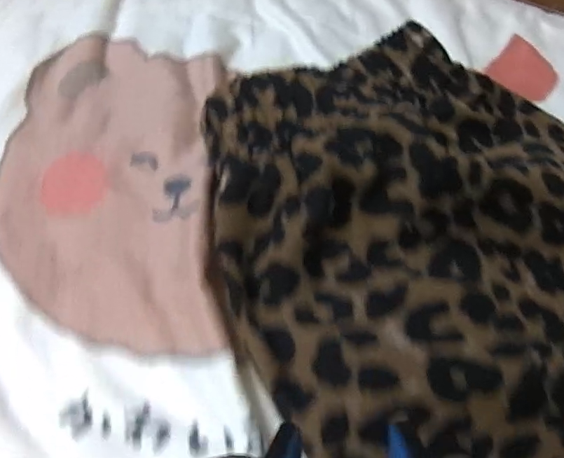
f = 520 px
**So how far away from us is the point at x=459, y=336 in this picture, in mm? Leave out the unit.**
206

**So how far away from us is the point at x=12, y=135 in this picture, in mm? Leave out the unit.**
260

**So how far away from us is the point at x=527, y=306 in this picture, in mm? Leave out the unit.**
219

**So how far away from us is the point at x=143, y=441 in this picture, in mm? Leave out the unit.**
195

**So how far away from us is the point at x=69, y=49 in this picture, in mm? Leave out the unit.**
292

